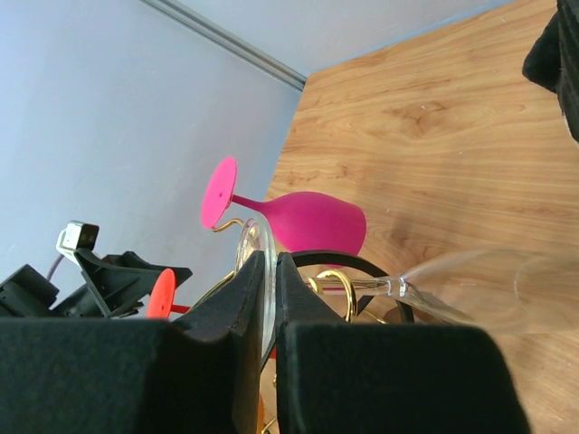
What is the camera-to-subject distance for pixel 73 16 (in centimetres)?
69.9

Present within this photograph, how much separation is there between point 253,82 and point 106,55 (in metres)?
0.334

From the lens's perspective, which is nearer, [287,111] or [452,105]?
[452,105]

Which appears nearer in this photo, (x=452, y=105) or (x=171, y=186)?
(x=452, y=105)

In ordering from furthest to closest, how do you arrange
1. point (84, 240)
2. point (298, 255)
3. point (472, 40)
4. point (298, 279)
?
point (84, 240), point (472, 40), point (298, 255), point (298, 279)

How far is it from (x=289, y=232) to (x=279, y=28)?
21.30 inches

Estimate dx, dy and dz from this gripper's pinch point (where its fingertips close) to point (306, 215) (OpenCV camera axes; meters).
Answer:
(0.027, -0.019, 0.224)

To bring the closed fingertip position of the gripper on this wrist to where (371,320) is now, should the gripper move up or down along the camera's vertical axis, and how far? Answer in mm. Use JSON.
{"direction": "down", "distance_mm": 124}

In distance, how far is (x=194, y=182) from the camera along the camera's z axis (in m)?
0.862

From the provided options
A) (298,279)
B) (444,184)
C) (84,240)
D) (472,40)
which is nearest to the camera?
(298,279)

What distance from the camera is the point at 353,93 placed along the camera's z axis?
68.5 cm

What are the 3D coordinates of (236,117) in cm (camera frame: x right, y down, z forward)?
(-12.6, -24.3, 88.2)

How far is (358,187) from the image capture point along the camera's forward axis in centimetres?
58.5

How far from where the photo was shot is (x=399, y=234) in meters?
0.483

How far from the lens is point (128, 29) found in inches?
29.34

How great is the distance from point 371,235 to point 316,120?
1.166 feet

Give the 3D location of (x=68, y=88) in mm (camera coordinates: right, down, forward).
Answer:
(-448, -260, 714)

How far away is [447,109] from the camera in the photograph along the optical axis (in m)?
0.475

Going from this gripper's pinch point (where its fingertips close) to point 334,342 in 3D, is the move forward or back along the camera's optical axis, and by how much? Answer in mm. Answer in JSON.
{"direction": "back", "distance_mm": 116}

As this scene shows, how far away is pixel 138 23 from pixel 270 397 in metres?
0.801

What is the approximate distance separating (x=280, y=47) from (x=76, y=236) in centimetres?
58.9

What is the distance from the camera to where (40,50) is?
68.4 centimetres

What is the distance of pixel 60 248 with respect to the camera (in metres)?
0.489

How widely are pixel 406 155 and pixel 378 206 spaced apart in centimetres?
8.6

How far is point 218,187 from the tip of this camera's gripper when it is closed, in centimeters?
22.6

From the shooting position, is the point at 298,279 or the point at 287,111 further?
the point at 287,111

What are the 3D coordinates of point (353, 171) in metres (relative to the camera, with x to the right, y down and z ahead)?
(0.116, -0.075, 0.614)
